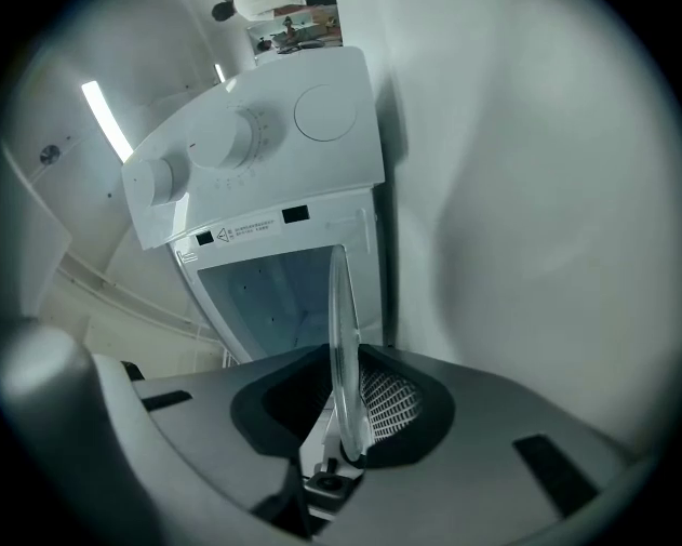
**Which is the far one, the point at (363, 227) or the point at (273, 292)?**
the point at (273, 292)

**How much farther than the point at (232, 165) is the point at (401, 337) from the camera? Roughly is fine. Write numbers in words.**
ten centimetres

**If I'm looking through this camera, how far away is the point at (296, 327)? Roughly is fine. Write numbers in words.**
forty-four centimetres

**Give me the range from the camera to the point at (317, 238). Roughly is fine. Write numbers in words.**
fourteen centimetres

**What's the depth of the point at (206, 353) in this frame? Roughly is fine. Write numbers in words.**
two hundred fourteen centimetres

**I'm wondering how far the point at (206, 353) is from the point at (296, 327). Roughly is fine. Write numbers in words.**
two hundred ninety-seven centimetres

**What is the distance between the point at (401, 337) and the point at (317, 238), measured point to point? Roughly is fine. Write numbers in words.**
fourteen centimetres

